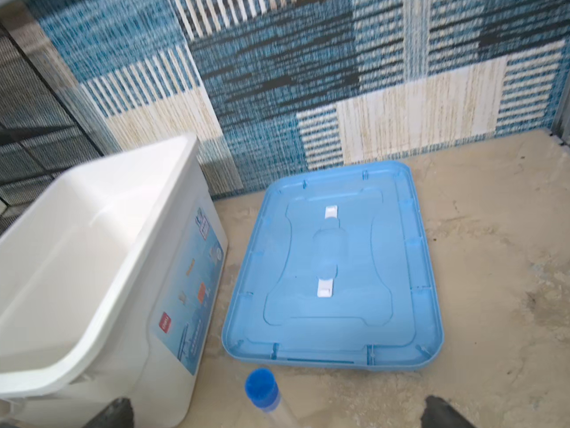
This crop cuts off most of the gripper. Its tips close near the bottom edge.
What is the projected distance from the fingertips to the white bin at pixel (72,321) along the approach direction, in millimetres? Roughly 268 millimetres
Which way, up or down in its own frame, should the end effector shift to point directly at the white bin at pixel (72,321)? Down
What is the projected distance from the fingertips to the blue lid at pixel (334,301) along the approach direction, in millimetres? Roughly 236 millimetres
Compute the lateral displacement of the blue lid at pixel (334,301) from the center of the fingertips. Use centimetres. 7.2 centimetres to the right
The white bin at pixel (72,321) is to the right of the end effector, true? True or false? False
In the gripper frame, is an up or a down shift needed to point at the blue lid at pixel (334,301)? Down
